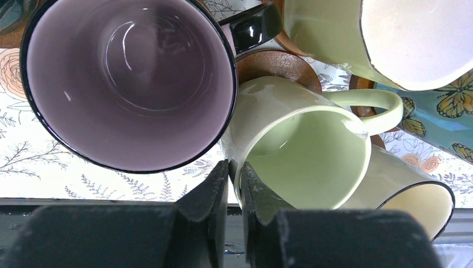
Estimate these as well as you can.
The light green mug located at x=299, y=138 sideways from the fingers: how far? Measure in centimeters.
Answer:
right by 6
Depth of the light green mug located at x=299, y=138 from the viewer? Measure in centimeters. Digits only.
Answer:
21
